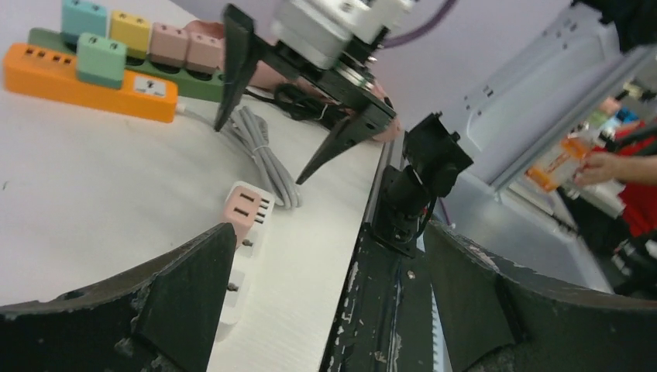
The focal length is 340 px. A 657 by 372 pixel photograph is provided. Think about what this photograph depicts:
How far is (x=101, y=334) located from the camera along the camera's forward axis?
63mm

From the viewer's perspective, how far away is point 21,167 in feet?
0.95

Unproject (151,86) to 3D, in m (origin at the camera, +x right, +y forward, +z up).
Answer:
(-0.221, 0.404, 0.122)

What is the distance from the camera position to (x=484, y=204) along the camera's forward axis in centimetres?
71.2

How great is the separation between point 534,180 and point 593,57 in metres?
0.74

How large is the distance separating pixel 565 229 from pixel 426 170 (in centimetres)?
64.5

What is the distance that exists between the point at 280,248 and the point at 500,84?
32.4 centimetres

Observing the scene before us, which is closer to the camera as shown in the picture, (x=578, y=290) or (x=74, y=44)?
(x=578, y=290)

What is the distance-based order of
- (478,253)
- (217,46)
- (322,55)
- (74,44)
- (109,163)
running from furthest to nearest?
1. (217,46)
2. (74,44)
3. (109,163)
4. (322,55)
5. (478,253)

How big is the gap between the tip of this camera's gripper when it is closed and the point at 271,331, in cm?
19.3

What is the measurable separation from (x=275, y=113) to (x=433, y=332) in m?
0.40

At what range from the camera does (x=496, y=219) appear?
0.68 m

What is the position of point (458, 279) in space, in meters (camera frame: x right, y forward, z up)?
(0.040, 0.108, -0.030)

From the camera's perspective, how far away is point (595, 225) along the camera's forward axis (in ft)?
3.77

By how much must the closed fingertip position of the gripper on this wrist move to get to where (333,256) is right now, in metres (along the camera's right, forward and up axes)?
(0.002, 0.248, -0.064)

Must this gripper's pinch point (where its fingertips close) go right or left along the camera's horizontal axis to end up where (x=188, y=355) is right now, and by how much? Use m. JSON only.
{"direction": "left", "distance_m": 0.042}

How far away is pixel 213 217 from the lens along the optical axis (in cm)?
35.2

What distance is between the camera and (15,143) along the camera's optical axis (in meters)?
0.30

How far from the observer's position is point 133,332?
73 millimetres

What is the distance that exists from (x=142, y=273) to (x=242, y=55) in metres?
0.20

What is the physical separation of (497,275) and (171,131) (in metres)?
0.41

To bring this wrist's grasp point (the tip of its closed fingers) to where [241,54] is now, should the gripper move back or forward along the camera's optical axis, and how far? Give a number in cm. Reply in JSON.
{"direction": "forward", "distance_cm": 9.9}

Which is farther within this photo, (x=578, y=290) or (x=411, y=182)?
(x=411, y=182)

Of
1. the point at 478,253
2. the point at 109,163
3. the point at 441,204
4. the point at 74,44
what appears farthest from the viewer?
the point at 441,204

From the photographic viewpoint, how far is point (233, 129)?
454mm

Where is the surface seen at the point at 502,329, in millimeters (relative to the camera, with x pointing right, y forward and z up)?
(41, 81, -35)
